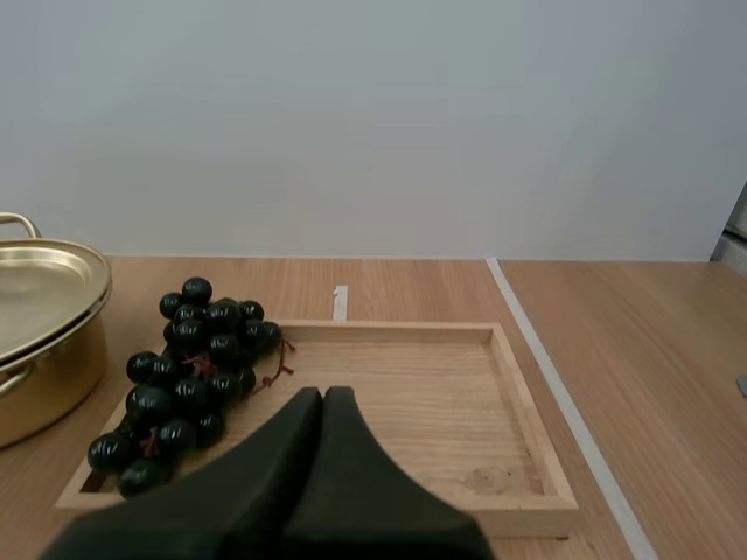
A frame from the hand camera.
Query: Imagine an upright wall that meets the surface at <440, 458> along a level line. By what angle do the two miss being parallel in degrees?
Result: 90
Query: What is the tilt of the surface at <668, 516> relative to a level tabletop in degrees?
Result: 0
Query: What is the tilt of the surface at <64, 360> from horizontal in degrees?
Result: 76
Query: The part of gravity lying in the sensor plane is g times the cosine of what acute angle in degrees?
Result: 31
